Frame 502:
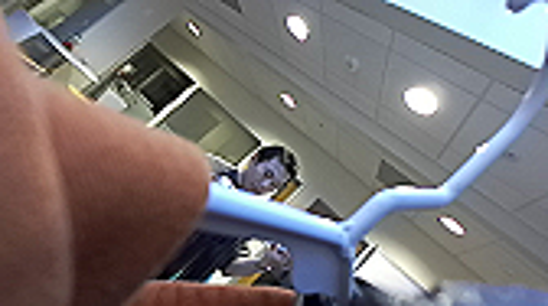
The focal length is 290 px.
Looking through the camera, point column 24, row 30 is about 8.3 feet away.
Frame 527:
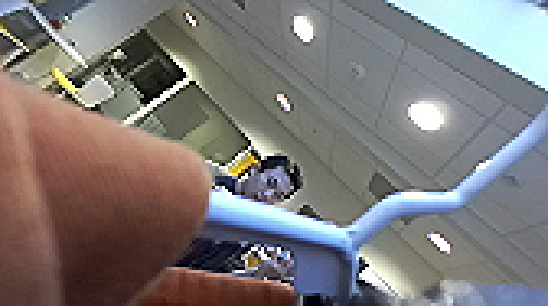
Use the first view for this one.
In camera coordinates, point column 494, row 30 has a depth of 4.8 feet.
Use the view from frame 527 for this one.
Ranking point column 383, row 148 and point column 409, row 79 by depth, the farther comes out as point column 383, row 148.
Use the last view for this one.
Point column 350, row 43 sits 6.8 feet from the camera.
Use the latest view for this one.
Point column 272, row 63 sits 9.7 feet from the camera.
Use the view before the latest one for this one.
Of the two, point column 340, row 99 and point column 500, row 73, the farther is point column 340, row 99.
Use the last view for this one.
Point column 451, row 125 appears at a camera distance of 6.0 feet.
